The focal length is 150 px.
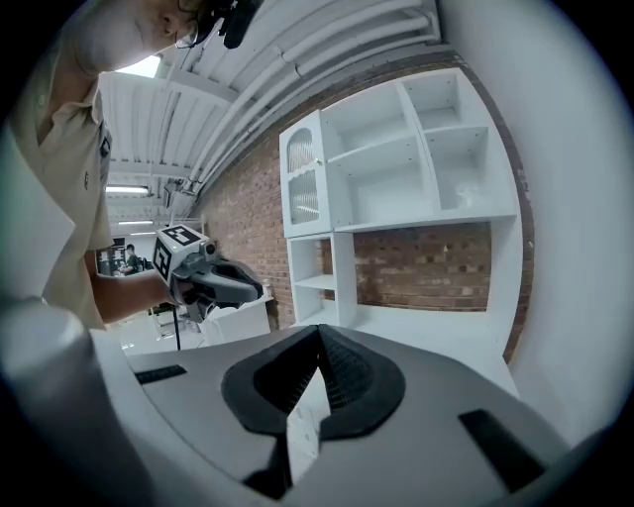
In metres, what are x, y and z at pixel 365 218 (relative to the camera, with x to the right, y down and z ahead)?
(0.260, -0.181, 0.786)

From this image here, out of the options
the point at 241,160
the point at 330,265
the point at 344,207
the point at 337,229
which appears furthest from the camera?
the point at 241,160

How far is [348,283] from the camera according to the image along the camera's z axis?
0.74 metres

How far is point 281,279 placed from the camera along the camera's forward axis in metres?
1.40

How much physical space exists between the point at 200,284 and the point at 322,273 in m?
0.93

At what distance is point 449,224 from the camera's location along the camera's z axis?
1.960 feet

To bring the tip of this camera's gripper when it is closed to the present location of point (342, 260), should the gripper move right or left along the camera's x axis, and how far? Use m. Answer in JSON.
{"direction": "right", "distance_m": 0.125}

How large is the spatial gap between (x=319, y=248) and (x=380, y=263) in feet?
1.46

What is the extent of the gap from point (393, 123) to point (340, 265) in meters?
0.86

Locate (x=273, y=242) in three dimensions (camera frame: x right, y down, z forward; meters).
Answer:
(-0.421, -0.090, 1.415)

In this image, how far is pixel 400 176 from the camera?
65.3cm

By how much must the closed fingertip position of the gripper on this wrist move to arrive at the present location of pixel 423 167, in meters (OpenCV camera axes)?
(0.404, -0.366, 0.341)

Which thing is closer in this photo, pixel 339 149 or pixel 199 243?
pixel 199 243

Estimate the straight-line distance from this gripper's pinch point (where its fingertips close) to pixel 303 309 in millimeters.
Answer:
817

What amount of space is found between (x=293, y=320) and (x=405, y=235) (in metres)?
1.21

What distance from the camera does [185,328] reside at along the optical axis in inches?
75.97

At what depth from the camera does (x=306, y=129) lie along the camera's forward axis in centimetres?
69.2

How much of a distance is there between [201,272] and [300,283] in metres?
0.62

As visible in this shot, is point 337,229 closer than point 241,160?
Yes

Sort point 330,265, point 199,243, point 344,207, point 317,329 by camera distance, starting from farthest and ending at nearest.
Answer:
point 330,265 > point 344,207 > point 199,243 > point 317,329

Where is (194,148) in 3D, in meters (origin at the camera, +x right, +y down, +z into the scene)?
(-1.965, -1.659, 1.700)

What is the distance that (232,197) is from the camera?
74.36 inches

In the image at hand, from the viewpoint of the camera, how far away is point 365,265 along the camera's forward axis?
2.892ft

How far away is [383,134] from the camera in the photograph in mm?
680

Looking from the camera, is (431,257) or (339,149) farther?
(339,149)

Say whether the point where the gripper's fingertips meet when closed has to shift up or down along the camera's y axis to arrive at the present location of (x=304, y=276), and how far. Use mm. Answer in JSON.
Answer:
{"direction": "down", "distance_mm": 98}

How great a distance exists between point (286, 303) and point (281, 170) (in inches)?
45.34
